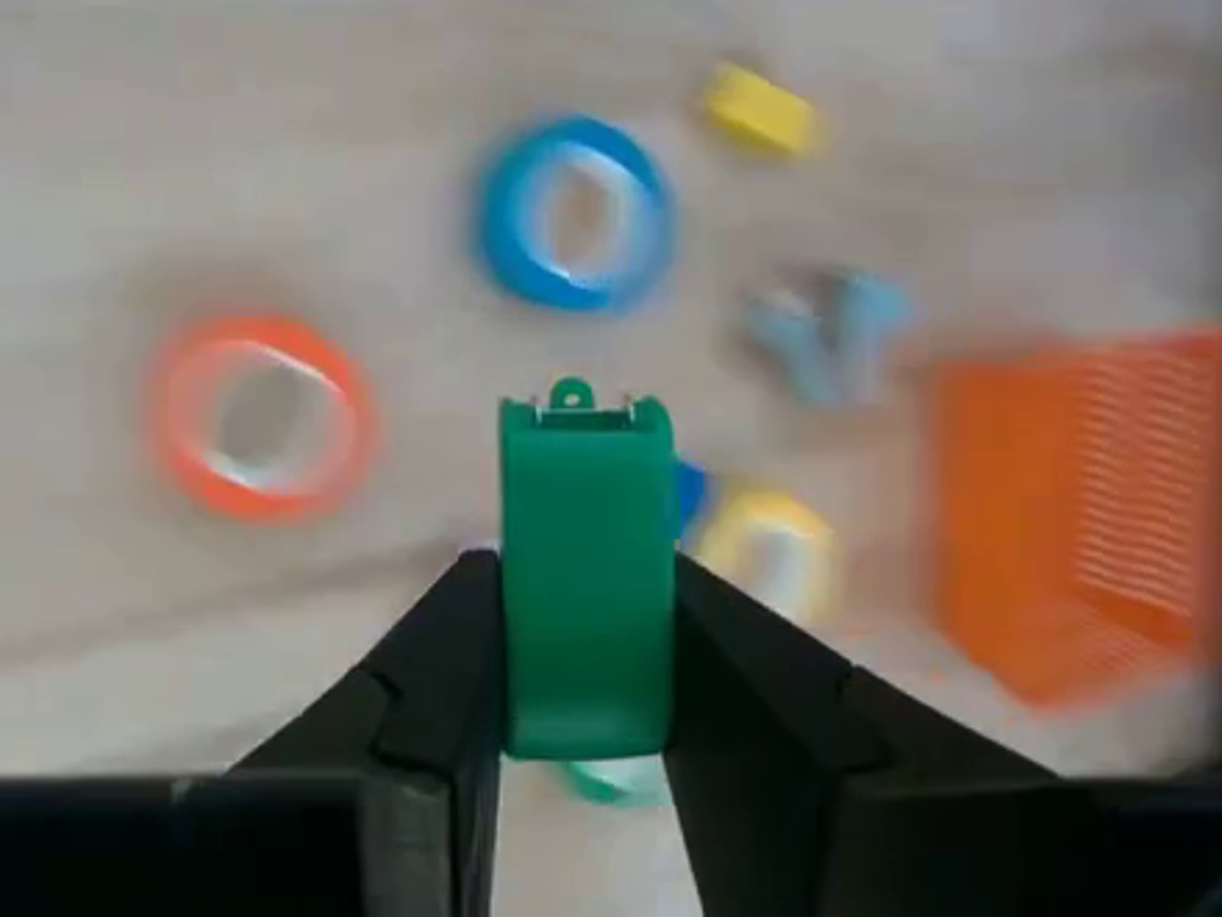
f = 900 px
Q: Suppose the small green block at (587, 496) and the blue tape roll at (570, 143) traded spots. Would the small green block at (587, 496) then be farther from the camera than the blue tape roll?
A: Yes
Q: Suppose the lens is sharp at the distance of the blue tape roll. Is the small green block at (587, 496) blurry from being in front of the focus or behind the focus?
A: In front of the focus
